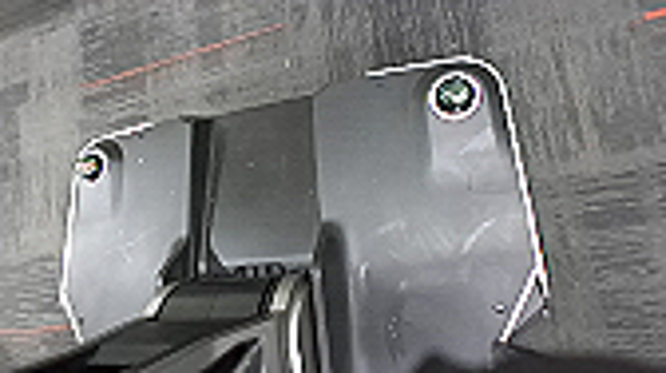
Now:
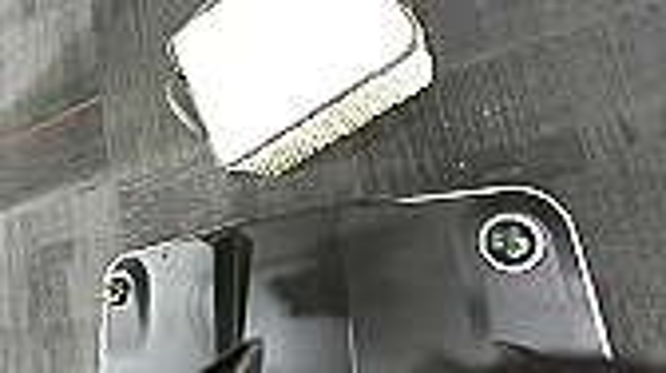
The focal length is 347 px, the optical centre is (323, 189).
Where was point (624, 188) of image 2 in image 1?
[548, 111]
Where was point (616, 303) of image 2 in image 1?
[537, 206]
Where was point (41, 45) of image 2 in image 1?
out of view
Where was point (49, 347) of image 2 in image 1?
out of view
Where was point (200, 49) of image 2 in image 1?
out of view
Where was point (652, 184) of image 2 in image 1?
[569, 108]
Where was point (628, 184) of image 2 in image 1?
[551, 108]
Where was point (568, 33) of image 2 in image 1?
out of view
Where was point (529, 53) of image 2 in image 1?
out of view
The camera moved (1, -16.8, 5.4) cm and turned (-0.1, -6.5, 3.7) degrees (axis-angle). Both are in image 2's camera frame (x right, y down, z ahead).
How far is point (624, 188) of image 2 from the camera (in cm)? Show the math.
Match in image 1: (548, 111)
Lens distortion: small
With the camera's turn undone = (548, 111) rotated by (0.1, 6.5, -3.7) degrees = (602, 87)
Disparity in y = 87 - 188 = -101 px
Pixels from centre = 87 - 189 = -102 px
Depth = (focal length * move down - pixels from centre * move ahead) / disparity = (347 * (-16.8) - (-102) * 5.4) / (-101) = (-5829.6 - (-550.8)) / (-101) = -5278.8 / (-101) = 52.3 cm
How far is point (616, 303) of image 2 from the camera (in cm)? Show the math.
Match in image 1: (537, 206)
Lens distortion: small
With the camera's turn undone = (537, 206) rotated by (0.1, 6.5, -3.7) degrees = (596, 190)
Disparity in y = 190 - 303 = -113 px
Pixels from centre = 190 - 189 = 1 px
Depth = (focal length * move down - pixels from centre * move ahead) / disparity = (347 * (-16.8) - 1 * 5.4) / (-113) = (-5829.6 - 5.4) / (-113) = -5835 / (-113) = 51.6 cm
